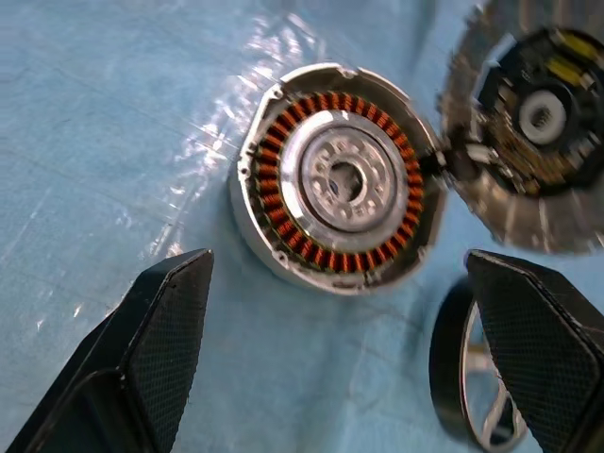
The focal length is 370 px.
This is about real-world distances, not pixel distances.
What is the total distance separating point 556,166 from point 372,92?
77 millimetres

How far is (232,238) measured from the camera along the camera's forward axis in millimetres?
164

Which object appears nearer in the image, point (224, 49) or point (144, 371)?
point (144, 371)

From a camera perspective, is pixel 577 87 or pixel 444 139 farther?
pixel 444 139

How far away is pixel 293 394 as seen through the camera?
16.5 centimetres

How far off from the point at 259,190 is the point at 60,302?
8.4 centimetres

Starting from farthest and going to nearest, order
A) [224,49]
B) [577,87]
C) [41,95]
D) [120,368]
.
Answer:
[224,49] > [41,95] > [577,87] > [120,368]

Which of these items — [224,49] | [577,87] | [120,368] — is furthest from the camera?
[224,49]

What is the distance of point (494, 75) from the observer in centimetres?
13.6

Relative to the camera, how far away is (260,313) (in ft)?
0.534

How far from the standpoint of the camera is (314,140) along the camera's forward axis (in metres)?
0.153

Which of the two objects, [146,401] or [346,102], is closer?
[146,401]

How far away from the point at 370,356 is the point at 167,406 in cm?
13.2

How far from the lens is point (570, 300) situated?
2.79 inches

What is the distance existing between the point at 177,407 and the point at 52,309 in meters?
0.088

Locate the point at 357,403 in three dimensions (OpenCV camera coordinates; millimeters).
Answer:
(29, 84, 177)

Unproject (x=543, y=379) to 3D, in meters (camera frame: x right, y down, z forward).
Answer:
(0.046, 0.029, 0.069)

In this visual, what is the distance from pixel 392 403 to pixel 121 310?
0.523 ft

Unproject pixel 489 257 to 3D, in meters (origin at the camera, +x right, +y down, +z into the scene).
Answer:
(0.048, 0.008, 0.093)

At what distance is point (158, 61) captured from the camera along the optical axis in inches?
6.36

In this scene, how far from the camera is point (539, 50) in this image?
0.123 m

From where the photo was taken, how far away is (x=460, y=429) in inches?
6.90

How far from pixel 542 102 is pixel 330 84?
0.078 metres
